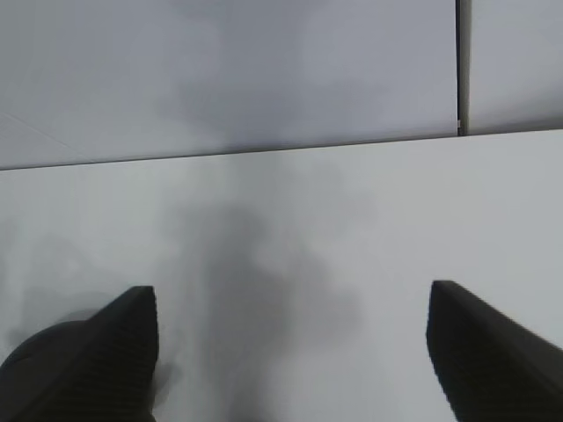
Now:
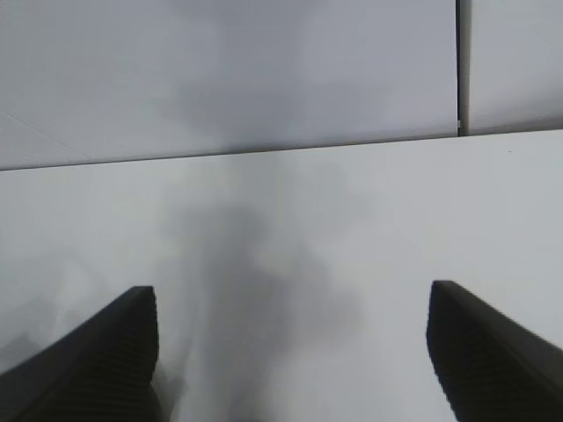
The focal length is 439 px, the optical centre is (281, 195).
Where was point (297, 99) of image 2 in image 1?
[297, 99]
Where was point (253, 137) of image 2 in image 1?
[253, 137]
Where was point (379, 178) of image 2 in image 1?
[378, 178]
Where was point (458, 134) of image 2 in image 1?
[458, 133]
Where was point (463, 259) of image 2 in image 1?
[462, 260]
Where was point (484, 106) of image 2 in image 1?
[483, 107]
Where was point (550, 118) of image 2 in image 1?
[550, 118]
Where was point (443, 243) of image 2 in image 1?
[443, 243]
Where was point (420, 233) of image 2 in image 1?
[419, 233]
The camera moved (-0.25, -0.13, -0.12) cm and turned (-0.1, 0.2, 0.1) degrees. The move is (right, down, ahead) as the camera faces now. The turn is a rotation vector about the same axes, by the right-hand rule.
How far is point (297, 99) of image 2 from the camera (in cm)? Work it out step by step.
In image 1: (297, 99)
Lens distortion: small
Corrected for the turn = (297, 99) rotated by (0.1, -0.2, -0.1) degrees = (295, 98)
Disparity in x = 295 − 297 = -2 px, too small to triangulate
Depth ≈ 47.2 cm
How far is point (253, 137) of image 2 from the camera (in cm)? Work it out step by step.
In image 1: (253, 137)
Lens distortion: small
Corrected for the turn = (253, 137) rotated by (0.1, -0.2, -0.1) degrees = (251, 136)
Disparity in x = 251 − 253 = -2 px, too small to triangulate
Depth ≈ 53.9 cm
